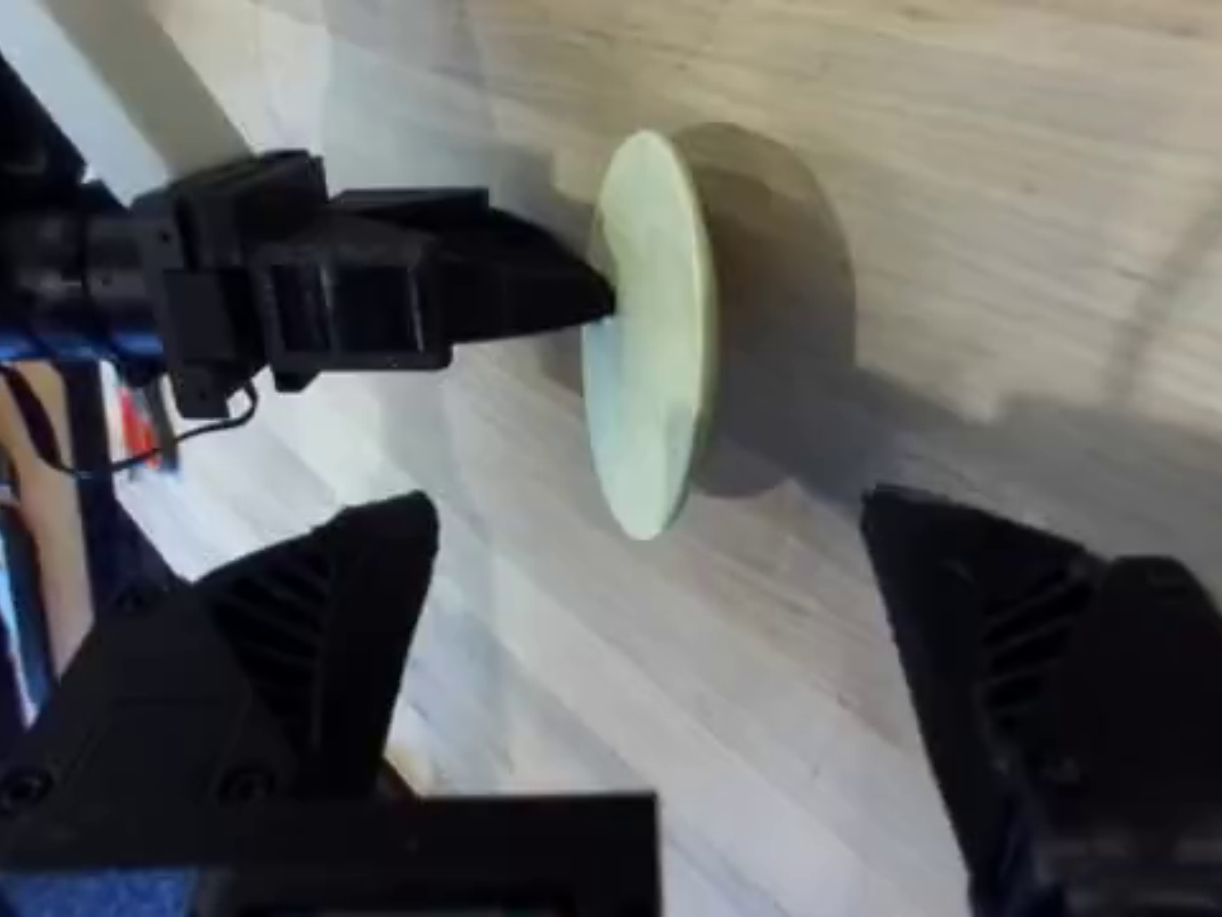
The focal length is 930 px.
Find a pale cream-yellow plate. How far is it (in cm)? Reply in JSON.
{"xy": [650, 345], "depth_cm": 26.8}
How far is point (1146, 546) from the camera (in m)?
0.208
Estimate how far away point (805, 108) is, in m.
0.245
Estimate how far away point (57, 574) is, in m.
1.476
